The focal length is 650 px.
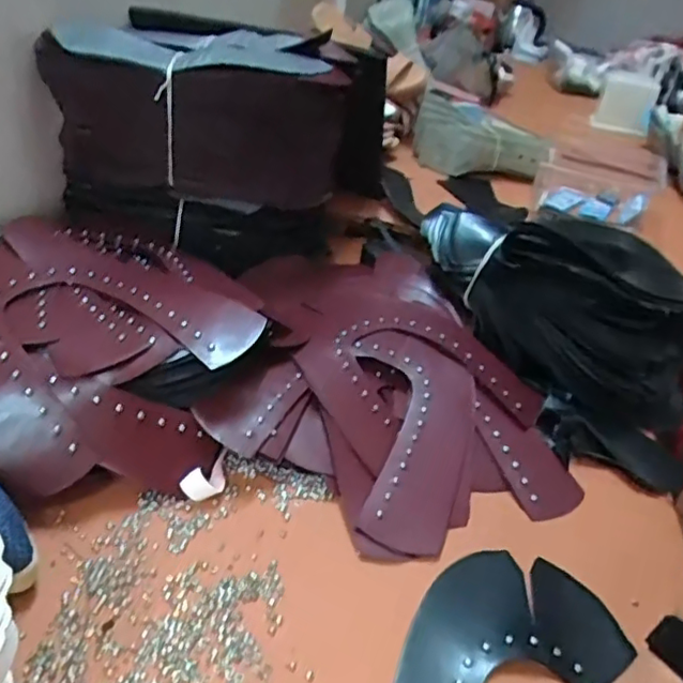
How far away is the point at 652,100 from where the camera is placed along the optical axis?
1376 mm

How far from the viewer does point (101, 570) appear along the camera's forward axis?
0.45 metres

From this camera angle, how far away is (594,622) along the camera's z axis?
46.6 cm

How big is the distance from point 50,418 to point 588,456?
0.46 metres

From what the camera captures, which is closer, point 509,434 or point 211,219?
point 509,434

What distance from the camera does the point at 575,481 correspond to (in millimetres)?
573

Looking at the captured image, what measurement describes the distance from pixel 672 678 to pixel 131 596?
0.33 meters

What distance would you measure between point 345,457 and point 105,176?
1.317 ft

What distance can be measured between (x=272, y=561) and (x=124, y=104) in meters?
0.45

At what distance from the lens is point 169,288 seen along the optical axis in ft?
1.87

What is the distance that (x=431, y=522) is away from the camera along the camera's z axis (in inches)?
20.29

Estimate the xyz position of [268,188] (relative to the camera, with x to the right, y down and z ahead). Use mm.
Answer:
(-84, -175, 744)

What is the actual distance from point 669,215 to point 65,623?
38.93 inches

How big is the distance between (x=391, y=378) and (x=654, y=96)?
1105 mm

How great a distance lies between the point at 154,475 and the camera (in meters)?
0.50

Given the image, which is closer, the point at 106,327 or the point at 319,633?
the point at 319,633

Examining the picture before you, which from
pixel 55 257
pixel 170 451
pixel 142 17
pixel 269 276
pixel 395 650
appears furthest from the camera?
pixel 142 17

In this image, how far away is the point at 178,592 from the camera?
0.45 metres

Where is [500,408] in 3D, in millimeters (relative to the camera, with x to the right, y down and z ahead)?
(150, 63, 613)

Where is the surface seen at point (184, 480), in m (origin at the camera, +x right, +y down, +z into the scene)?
(-0.122, 0.108, 0.504)

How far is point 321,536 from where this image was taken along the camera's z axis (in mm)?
498

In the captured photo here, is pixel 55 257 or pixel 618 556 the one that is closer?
pixel 618 556

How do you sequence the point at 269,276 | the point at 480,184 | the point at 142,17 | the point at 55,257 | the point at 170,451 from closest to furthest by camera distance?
the point at 170,451, the point at 55,257, the point at 269,276, the point at 142,17, the point at 480,184
